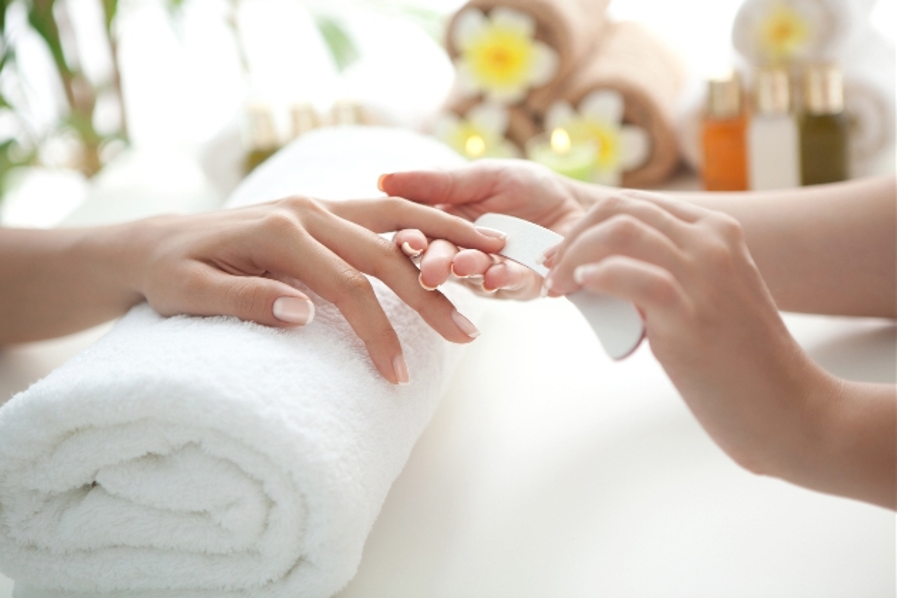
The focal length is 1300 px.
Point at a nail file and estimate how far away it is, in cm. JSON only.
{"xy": [591, 305], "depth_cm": 62.0}
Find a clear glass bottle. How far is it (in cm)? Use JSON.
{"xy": [823, 126], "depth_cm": 105.4}
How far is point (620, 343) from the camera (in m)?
0.605
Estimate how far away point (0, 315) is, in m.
0.853
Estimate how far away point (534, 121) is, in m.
1.206
